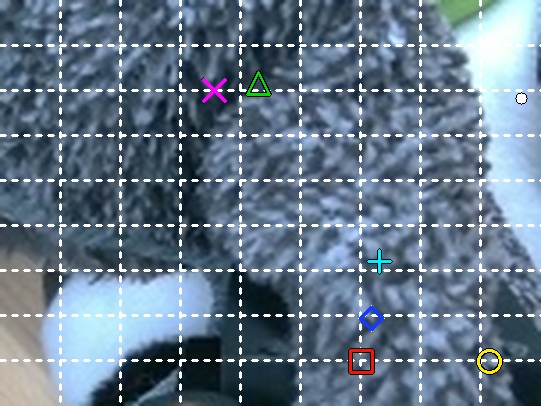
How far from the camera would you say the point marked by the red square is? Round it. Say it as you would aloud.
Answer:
seven centimetres
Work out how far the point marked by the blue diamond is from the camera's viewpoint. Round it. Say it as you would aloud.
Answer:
seven centimetres
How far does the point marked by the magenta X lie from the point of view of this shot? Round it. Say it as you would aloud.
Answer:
nine centimetres
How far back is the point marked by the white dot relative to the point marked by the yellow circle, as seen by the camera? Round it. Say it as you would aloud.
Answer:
six centimetres
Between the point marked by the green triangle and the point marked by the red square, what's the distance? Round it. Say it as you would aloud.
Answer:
four centimetres
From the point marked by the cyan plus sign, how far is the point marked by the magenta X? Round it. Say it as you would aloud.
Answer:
three centimetres
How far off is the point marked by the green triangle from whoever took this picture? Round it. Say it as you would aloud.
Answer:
nine centimetres
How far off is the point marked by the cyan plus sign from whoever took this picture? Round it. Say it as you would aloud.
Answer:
eight centimetres
